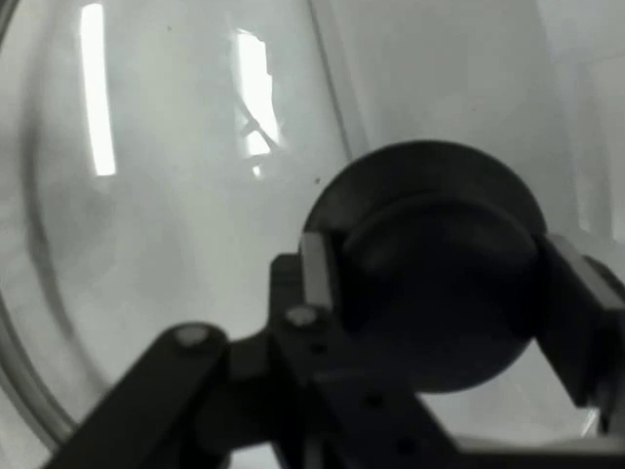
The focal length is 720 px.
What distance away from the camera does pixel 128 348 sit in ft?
0.81

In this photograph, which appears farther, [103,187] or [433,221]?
[103,187]

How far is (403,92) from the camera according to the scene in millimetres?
216

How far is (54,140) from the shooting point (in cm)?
22.4

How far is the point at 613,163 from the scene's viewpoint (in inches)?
8.81

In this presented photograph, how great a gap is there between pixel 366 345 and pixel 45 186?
0.424 ft

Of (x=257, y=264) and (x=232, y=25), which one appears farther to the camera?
(x=257, y=264)

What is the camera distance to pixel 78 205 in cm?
23.1

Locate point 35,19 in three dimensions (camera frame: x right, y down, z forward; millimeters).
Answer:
(-82, -64, 208)

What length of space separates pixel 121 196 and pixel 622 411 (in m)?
0.16

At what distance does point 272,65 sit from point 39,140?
7.8 centimetres

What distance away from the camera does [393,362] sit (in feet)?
0.51

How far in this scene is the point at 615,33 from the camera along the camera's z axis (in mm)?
210

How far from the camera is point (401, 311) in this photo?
152mm

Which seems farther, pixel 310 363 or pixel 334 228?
pixel 334 228

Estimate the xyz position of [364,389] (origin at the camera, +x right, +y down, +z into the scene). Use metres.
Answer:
(0.007, 0.021, 0.100)

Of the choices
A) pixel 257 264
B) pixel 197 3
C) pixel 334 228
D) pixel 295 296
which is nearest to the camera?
pixel 295 296

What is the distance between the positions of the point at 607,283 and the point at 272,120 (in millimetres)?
114

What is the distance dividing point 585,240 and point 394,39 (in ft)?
0.29

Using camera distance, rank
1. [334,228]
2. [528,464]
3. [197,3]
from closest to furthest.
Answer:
1. [528,464]
2. [334,228]
3. [197,3]

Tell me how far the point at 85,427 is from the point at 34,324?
0.520 feet

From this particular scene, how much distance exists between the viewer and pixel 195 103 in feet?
0.72

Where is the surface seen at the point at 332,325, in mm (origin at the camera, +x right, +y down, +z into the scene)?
(3, 16, 125)
